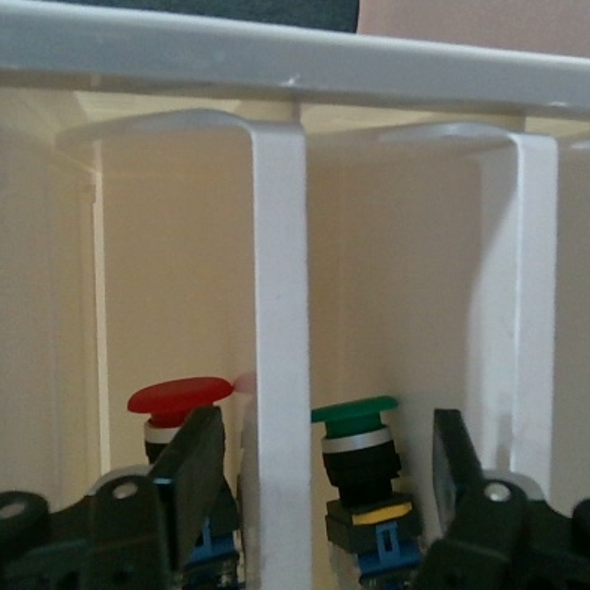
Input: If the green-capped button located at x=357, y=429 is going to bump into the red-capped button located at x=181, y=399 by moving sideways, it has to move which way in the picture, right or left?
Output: Left.
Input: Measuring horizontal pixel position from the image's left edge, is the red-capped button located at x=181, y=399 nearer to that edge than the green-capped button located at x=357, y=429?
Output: Yes.
